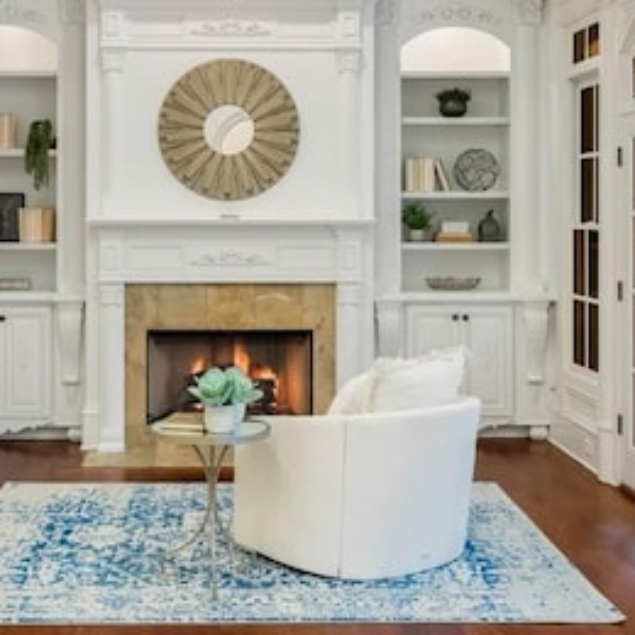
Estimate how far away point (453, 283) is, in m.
6.734
